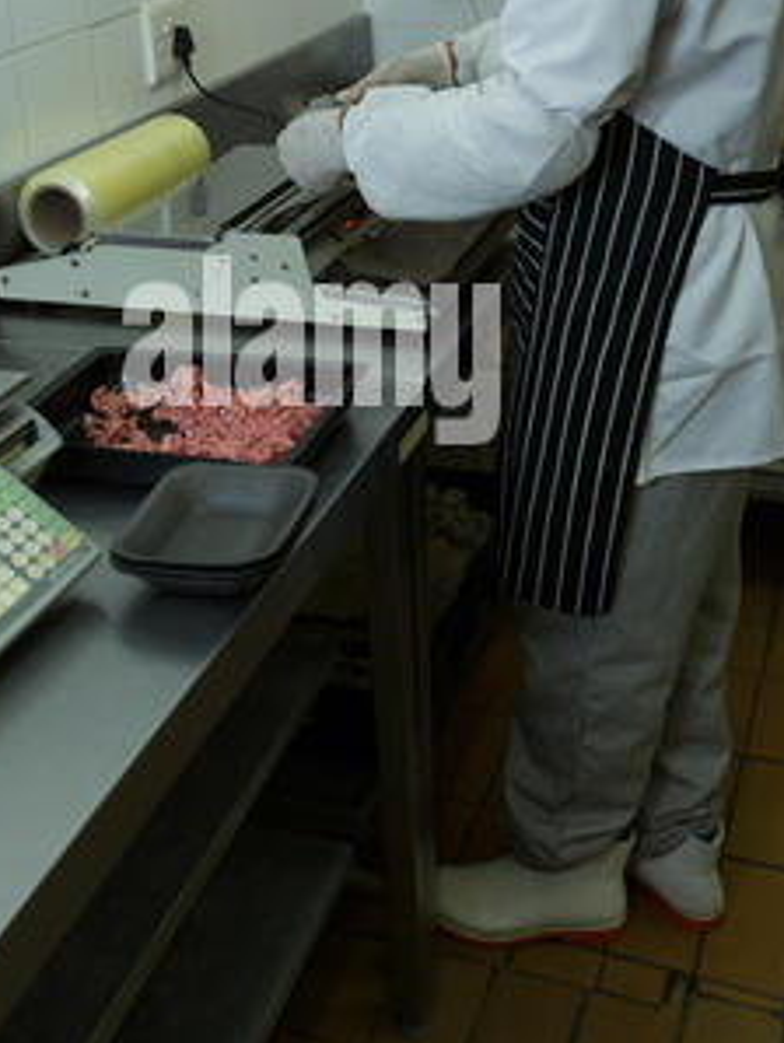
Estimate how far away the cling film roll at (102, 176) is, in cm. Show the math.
Edge pixels: (20, 227), (207, 136)
Real span ≈ 23.4 cm
Apparent span = √((207 − 20)² + (227 − 136)²) = 208 px
Focal length ≈ 1390 px
Depth = focal length × real span / apparent span = 1390 × 23.4 / 208 = 156.4 cm
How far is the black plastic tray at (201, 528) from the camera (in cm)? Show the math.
Edge pixels: (123, 526), (301, 532)
Real span ≈ 13.9 cm
Apparent span = √((301 − 123)² + (532 − 526)²) = 178 px
Depth = focal length × real span / apparent span = 1390 × 13.9 / 178 = 108.5 cm
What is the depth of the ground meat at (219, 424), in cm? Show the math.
Edge pixels: (88, 404), (312, 429)
Real span ≈ 20.8 cm
Apparent span = √((312 − 88)² + (429 − 404)²) = 225 px
Depth = focal length × real span / apparent span = 1390 × 20.8 / 225 = 128.5 cm
